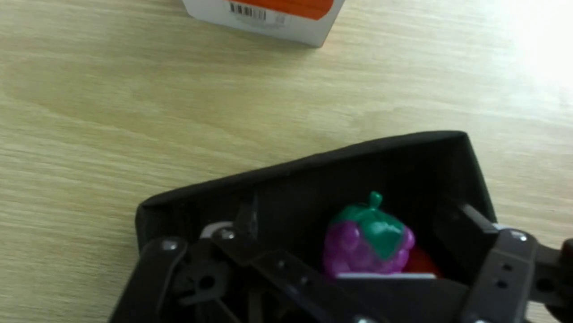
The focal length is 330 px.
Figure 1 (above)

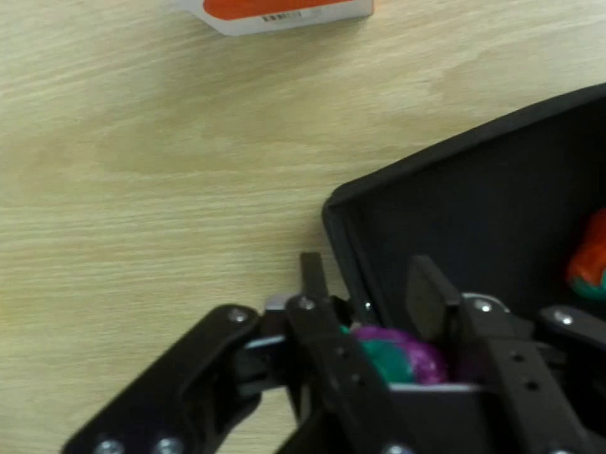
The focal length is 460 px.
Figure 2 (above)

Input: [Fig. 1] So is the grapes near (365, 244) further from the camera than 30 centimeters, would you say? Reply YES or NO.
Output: NO
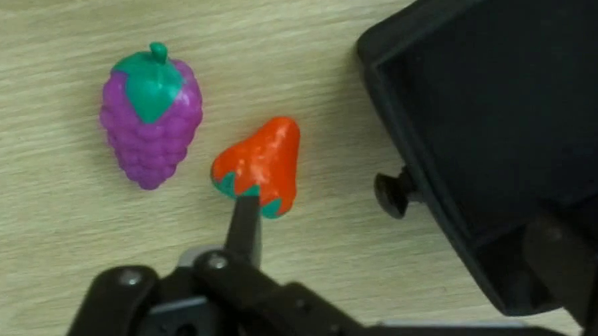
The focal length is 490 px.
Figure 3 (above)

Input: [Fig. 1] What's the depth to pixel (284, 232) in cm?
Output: 20.8 centimeters
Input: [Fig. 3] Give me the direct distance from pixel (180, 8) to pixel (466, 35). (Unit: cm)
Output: 14.0 centimeters
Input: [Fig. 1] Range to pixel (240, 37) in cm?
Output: 21.8 centimeters
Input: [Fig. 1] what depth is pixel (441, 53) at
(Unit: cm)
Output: 23.0 centimeters
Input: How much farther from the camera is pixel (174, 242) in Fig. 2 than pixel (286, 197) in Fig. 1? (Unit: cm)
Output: 11.4 centimeters
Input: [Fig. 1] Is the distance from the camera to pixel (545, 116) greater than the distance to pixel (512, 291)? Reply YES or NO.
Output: YES
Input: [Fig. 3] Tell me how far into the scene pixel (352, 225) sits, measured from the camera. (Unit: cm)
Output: 28.3 centimeters
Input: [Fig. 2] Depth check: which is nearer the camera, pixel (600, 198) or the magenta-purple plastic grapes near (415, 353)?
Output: The magenta-purple plastic grapes near (415, 353)
